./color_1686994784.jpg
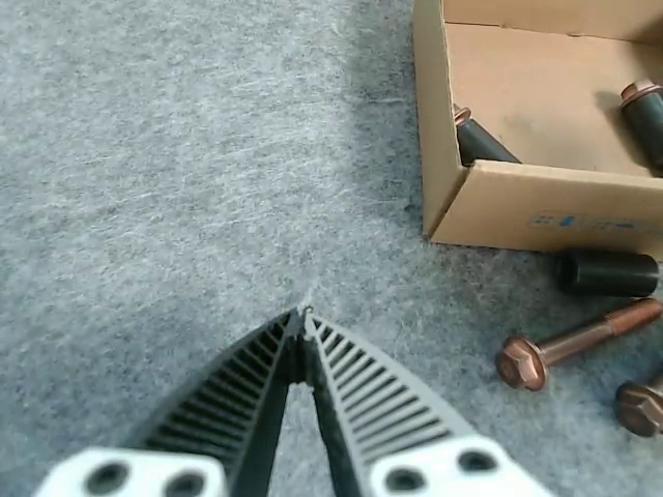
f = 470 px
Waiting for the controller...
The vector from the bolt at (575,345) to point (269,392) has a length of 12.9 cm.
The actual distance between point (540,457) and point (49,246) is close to 20.4 cm.
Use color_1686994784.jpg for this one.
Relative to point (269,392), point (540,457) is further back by 6.5 cm.
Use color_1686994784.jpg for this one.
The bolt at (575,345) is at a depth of 17.6 cm.
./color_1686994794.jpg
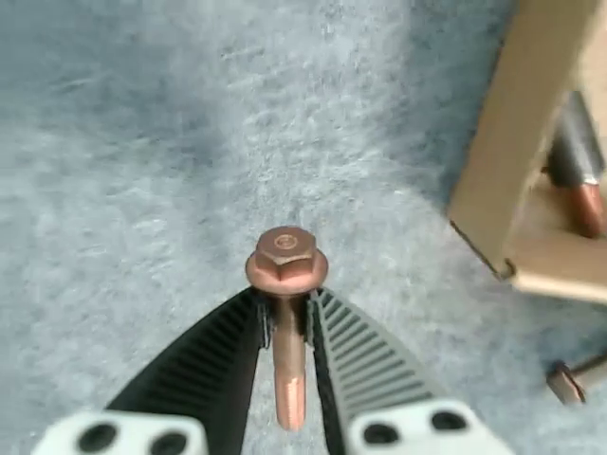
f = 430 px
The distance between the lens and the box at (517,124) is 12.9 cm.
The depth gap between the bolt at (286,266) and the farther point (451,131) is 5.2 cm.
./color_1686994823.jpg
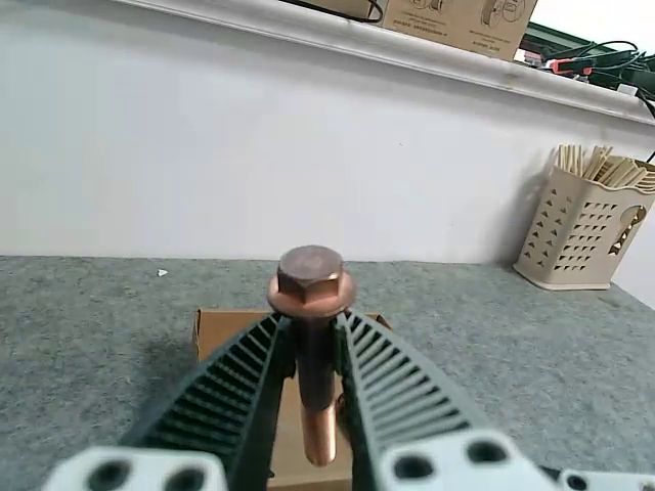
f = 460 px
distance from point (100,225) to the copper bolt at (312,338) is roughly 40.9 cm
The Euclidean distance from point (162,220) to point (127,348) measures 15.8 cm.
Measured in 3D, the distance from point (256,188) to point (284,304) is 39.9 cm.
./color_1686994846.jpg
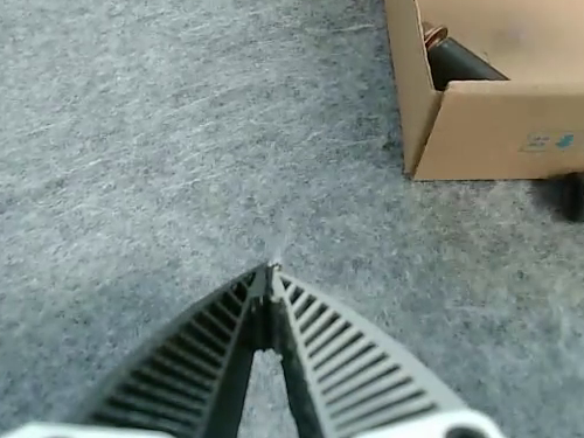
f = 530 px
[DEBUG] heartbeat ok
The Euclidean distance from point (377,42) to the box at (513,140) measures 8.5 cm.
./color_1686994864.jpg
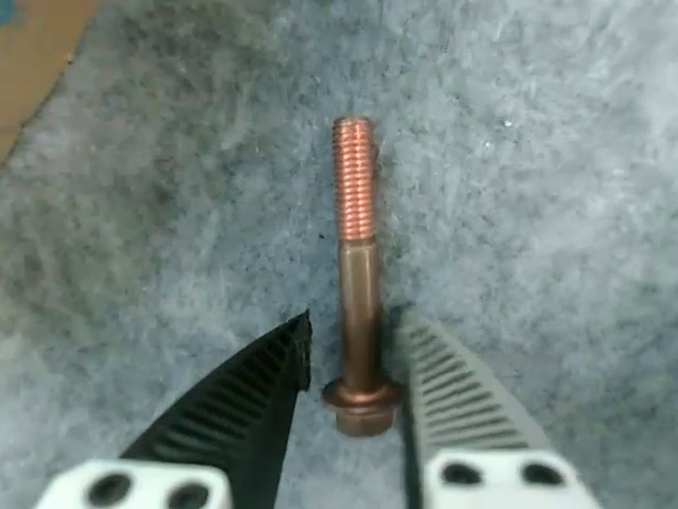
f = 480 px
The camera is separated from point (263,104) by 11.7 cm.
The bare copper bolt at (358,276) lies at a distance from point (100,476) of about 6.5 cm.
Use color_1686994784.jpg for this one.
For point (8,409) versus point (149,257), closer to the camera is point (8,409).
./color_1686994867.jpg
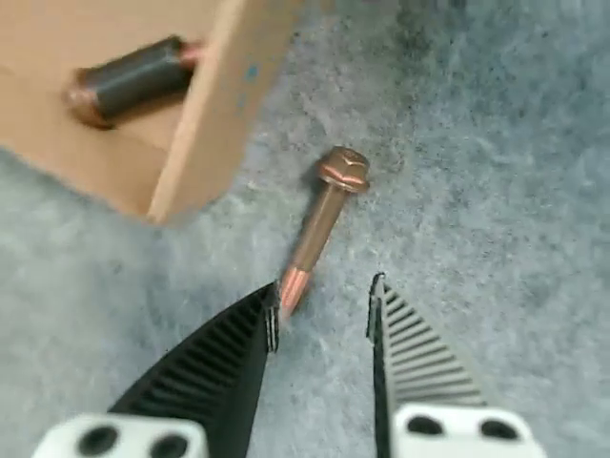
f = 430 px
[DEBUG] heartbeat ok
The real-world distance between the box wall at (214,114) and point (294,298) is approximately 8.4 cm.
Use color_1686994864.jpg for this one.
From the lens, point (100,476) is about 7.3 cm away.
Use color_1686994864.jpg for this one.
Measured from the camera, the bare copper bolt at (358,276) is 11.5 cm away.
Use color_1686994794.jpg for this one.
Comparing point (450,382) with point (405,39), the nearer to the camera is point (405,39).
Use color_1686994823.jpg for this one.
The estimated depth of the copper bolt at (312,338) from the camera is 12.1 cm.
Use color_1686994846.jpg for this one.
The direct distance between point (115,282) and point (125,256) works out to 1.0 cm.
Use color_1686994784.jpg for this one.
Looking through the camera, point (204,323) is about 18.0 cm away.
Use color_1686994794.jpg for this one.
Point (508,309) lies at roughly 18.8 cm from the camera.
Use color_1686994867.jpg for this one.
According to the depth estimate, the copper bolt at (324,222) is 16.2 cm from the camera.
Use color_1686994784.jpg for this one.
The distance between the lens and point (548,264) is 20.1 cm.
